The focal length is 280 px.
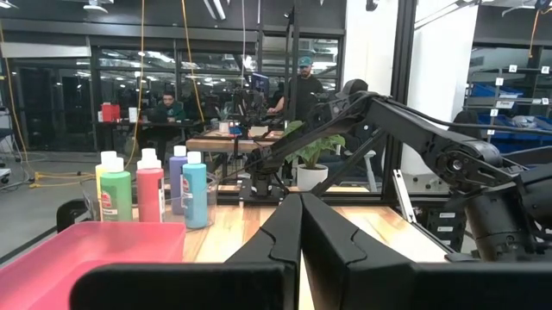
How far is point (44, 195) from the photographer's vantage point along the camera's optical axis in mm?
3277

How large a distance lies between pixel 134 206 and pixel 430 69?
3.935 m

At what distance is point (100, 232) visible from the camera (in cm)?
49.3

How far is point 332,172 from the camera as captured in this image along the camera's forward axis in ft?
2.841

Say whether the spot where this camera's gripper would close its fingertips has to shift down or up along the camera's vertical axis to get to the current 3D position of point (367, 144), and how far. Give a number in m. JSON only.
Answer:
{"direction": "up", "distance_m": 0.057}

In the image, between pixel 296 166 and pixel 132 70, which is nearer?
pixel 296 166

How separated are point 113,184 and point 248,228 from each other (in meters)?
0.287

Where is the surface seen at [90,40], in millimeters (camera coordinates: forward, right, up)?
(4106, -2784, 1757)

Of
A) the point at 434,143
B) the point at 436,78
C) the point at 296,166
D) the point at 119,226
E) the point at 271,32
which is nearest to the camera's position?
the point at 434,143

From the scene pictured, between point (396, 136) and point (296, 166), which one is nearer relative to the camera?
point (396, 136)

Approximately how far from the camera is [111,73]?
419.8 centimetres

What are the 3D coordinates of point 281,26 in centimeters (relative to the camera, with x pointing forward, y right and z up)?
(398.9, 5.4, 189.2)

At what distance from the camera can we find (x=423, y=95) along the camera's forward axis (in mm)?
3589

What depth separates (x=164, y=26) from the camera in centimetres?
414.1

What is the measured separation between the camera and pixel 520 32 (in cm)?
396.0

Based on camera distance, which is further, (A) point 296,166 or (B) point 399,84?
(A) point 296,166

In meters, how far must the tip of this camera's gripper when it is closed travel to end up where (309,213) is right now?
0.023

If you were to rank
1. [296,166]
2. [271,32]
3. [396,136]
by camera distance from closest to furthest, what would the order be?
[396,136], [296,166], [271,32]

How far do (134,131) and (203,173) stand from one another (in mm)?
3689

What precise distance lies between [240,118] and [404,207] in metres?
1.862

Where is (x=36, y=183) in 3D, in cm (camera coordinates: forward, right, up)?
(362.4, -315.8, -33.5)

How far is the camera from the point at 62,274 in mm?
439

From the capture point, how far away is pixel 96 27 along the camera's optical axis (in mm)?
4081

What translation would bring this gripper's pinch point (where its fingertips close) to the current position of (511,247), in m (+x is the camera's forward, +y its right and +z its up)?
(0.189, 0.242, -0.077)

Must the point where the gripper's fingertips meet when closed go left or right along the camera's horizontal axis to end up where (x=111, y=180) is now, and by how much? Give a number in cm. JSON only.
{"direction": "left", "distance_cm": 30.7}

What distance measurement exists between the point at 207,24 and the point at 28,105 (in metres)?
2.943

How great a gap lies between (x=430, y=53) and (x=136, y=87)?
4162mm
